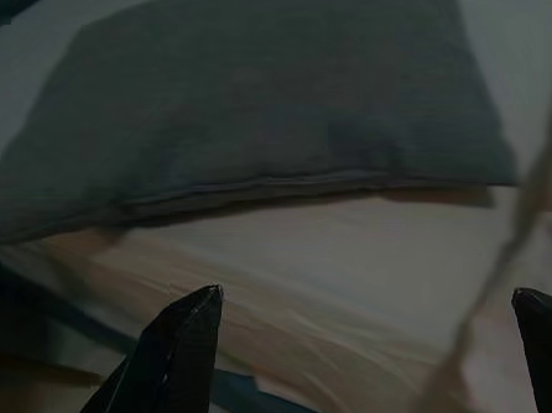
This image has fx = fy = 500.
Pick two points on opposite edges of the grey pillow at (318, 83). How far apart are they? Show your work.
True size ≈ 38.3 cm
Edges: (30, 117), (476, 65)
Apparent size = √((476 - 30)² + (117 - 65)²) = 449 px
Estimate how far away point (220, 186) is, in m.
0.388
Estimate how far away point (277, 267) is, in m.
0.396
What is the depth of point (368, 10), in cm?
41.5
